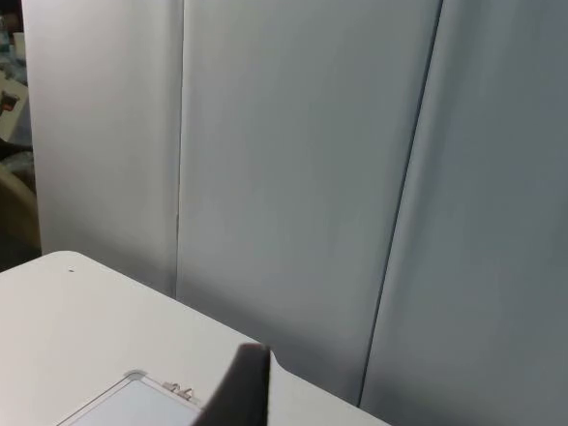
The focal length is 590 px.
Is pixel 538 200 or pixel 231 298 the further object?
pixel 231 298

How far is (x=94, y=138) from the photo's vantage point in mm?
1087

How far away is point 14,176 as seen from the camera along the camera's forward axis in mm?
2187

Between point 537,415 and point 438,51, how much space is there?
46.4cm

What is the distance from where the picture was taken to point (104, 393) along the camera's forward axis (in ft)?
2.580

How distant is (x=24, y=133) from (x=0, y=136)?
0.107 metres

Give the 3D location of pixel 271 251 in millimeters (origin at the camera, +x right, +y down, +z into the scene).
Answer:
(-20, 60, 921)

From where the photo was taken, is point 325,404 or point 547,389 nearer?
point 547,389

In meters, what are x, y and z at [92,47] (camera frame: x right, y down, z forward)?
(-0.325, -0.280, 1.011)

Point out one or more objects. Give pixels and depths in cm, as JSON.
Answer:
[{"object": "partition wall", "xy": [306, 171], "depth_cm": 83.3}]

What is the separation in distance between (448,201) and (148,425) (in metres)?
0.465

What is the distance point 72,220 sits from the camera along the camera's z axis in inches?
47.55

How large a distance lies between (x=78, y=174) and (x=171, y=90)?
32.8cm

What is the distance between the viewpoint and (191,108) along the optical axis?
92.7 cm

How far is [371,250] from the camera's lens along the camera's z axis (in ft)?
2.659

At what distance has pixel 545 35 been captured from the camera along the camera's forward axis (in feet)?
1.996

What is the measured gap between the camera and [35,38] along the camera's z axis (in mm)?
1090

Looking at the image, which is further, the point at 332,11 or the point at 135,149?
the point at 135,149
